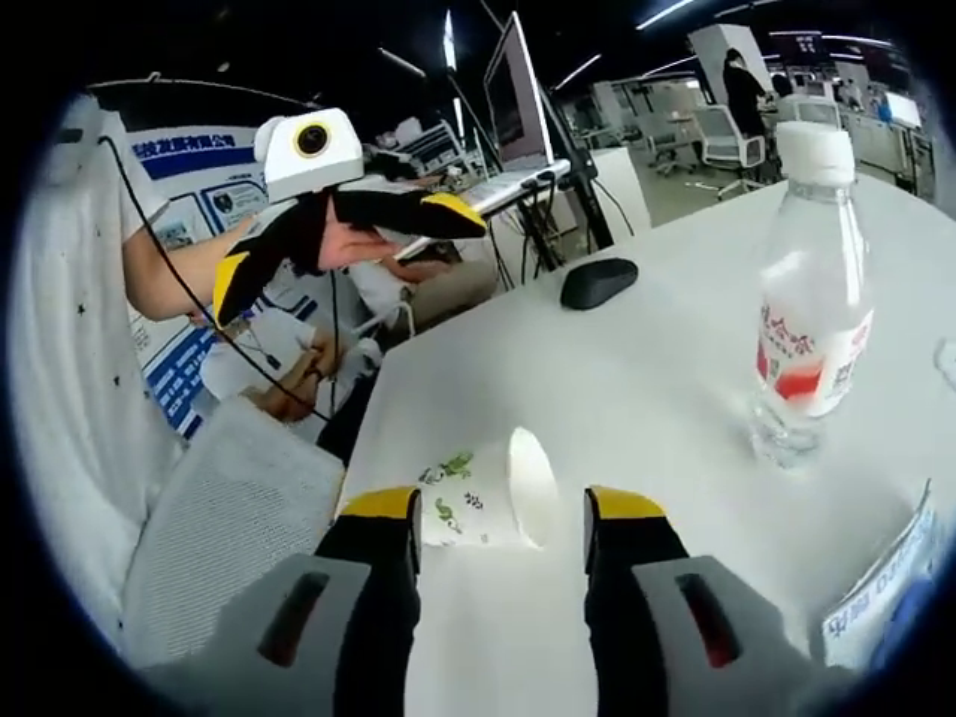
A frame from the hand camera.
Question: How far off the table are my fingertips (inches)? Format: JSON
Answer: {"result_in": 2.9}

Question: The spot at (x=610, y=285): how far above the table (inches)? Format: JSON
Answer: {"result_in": 0.6}

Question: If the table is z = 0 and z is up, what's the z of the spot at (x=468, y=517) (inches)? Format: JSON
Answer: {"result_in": 2.0}

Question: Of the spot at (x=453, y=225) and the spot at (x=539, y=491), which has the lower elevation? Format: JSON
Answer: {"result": "spot at (x=539, y=491)"}

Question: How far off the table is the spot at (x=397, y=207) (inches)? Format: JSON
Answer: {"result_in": 7.4}

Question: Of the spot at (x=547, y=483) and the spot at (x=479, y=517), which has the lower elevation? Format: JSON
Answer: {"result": "spot at (x=547, y=483)"}

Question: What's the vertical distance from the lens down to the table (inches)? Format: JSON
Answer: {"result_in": 7.2}

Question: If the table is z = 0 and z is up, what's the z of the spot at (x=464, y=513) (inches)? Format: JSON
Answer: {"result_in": 2.0}

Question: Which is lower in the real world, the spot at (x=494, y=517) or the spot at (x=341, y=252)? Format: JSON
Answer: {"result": "spot at (x=494, y=517)"}

